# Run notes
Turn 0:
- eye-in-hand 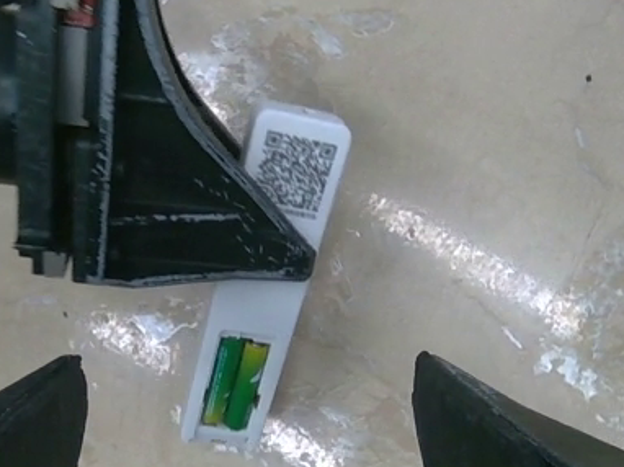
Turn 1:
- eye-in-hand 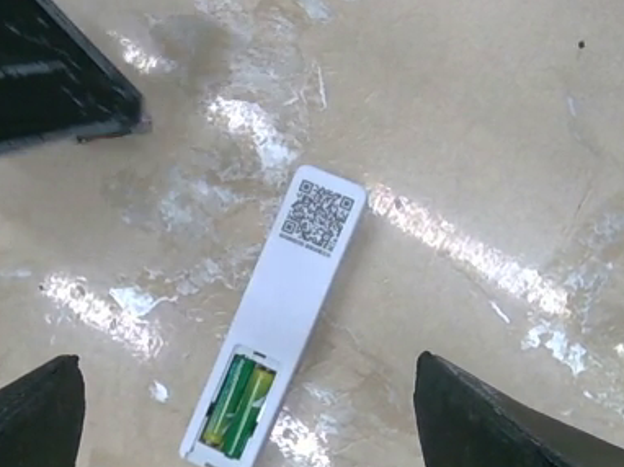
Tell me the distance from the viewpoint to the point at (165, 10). 33.0cm
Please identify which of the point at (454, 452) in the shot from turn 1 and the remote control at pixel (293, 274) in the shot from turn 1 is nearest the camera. the point at (454, 452) in the shot from turn 1
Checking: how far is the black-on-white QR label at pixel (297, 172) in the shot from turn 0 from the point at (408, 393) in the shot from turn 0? 13.3cm
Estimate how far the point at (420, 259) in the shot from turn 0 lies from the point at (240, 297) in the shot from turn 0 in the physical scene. 10.5cm
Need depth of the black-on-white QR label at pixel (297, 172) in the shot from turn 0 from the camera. 24.1cm
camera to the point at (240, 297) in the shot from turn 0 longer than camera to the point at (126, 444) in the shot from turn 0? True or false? false
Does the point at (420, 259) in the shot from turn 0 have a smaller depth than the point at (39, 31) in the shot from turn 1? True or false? false
